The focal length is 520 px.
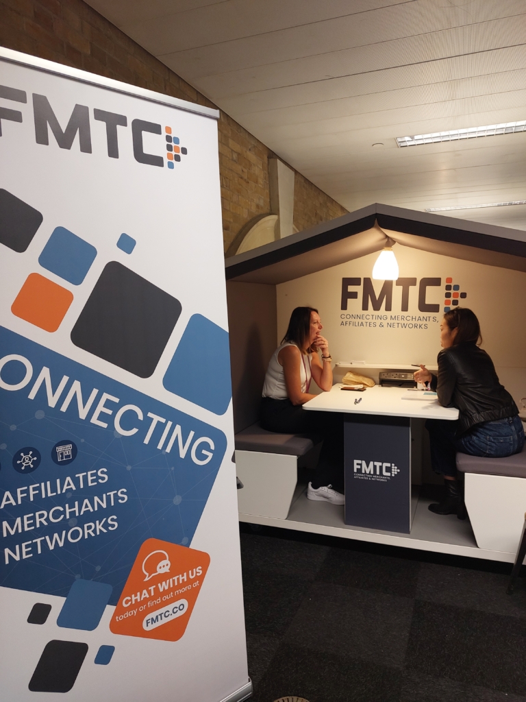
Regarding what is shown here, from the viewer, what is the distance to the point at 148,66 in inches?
148

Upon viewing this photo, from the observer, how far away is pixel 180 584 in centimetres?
174

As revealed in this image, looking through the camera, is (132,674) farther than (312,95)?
No

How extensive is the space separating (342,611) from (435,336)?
7.30 ft

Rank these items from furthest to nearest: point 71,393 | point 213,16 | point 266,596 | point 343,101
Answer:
point 343,101 > point 213,16 > point 266,596 > point 71,393

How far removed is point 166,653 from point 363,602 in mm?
1258

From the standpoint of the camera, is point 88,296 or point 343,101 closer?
point 88,296

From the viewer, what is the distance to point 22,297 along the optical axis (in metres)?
1.38

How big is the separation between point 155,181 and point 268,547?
240 centimetres

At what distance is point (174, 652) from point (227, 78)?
3.98 metres

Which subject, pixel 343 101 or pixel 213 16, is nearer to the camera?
pixel 213 16

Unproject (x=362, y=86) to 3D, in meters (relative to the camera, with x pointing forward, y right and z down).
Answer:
(4.36, 0.83, -2.21)

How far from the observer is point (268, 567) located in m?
2.97

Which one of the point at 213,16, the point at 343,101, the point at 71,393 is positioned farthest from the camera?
the point at 343,101

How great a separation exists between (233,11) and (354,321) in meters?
2.29

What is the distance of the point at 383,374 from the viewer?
4008 millimetres

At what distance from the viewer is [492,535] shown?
9.30 ft

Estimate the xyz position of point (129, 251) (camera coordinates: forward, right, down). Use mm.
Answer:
(1564, -399, -296)

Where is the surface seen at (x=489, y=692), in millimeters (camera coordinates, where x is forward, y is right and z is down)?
(1996, 864, 1303)

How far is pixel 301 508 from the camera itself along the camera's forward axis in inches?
135

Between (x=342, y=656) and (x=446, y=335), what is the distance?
1884 mm

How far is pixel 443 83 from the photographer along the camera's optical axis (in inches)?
170

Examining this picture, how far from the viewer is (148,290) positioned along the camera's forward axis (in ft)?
5.28
